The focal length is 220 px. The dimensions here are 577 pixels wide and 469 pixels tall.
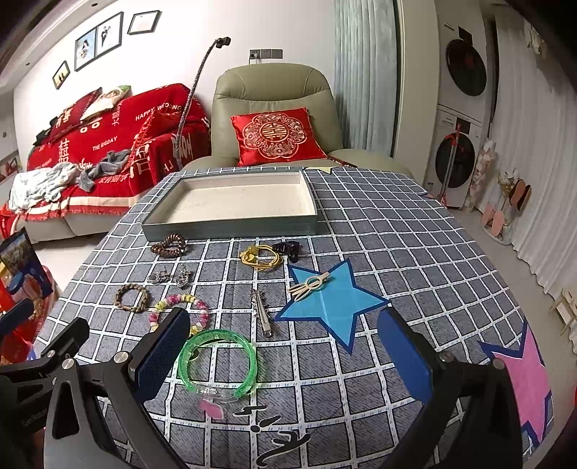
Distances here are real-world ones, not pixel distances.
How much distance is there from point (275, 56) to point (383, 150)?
3.794 ft

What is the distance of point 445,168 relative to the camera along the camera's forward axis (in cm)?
124.5

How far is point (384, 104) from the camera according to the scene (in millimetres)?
885

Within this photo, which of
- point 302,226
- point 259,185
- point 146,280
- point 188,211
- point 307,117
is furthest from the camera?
point 307,117

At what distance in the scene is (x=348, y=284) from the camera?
0.263 metres

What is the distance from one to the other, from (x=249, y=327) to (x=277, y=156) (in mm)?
873

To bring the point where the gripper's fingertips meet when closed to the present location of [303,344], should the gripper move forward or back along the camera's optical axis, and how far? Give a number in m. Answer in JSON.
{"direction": "forward", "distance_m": 0.073}

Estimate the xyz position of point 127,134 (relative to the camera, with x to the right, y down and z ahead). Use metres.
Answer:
(-1.188, -0.858, 1.237)

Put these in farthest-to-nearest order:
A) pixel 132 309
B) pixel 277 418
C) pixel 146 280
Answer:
1. pixel 146 280
2. pixel 132 309
3. pixel 277 418

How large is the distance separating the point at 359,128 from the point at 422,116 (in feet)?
1.294

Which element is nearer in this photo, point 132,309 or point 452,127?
point 132,309

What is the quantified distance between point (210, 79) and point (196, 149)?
27.06 inches

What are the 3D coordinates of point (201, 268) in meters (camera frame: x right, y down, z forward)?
(-0.110, 0.030, 0.287)

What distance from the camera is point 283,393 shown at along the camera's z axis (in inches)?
6.38

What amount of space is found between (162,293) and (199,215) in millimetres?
183

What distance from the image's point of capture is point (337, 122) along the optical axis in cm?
118.2

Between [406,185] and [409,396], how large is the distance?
0.535 m

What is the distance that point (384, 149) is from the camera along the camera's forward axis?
102.9cm

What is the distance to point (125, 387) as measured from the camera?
4.6 centimetres

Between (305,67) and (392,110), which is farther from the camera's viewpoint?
(305,67)

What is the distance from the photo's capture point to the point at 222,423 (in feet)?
0.447

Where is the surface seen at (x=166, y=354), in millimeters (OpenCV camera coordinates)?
(-49, 46, 76)

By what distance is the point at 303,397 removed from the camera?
0.158 meters

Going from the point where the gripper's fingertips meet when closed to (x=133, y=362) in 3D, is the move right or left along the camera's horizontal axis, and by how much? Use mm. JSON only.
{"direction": "left", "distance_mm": 55}

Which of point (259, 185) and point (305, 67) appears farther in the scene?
point (305, 67)

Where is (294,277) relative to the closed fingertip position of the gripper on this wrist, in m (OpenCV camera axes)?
(0.014, 0.002, 0.145)

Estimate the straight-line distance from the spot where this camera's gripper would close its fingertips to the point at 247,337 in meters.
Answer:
0.103
